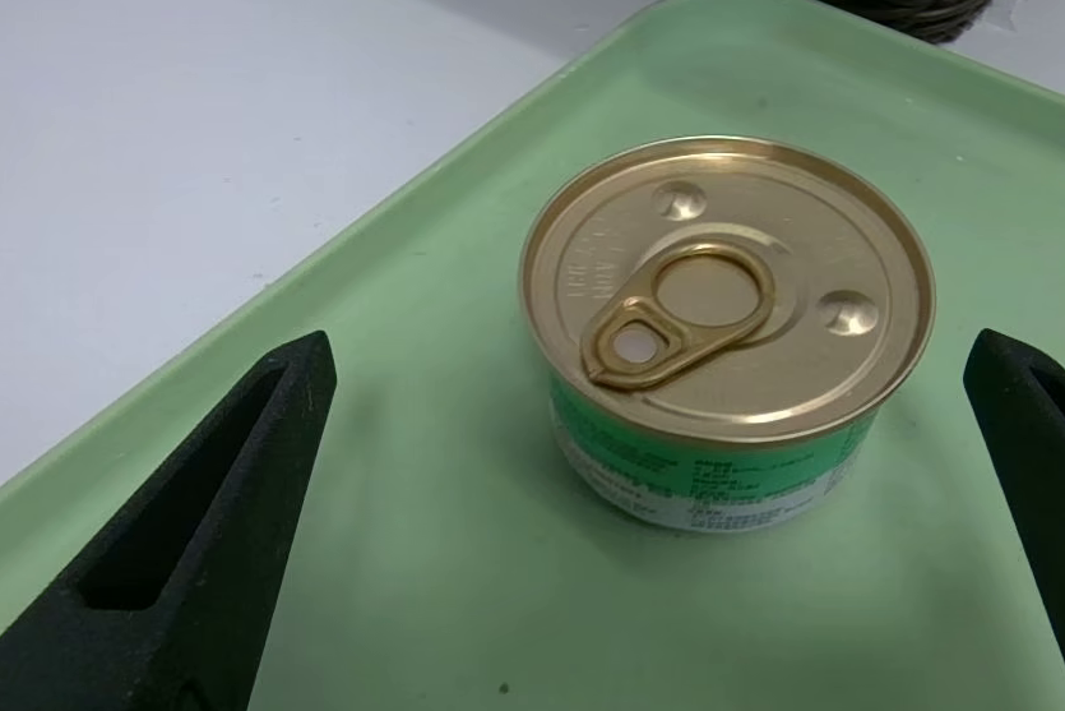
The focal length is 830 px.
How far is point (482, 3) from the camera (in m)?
0.250
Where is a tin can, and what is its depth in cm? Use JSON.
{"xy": [730, 303], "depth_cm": 13.3}
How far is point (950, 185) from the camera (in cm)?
19.4
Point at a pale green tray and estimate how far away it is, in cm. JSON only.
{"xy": [787, 679], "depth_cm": 13.3}
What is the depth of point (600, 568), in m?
0.144
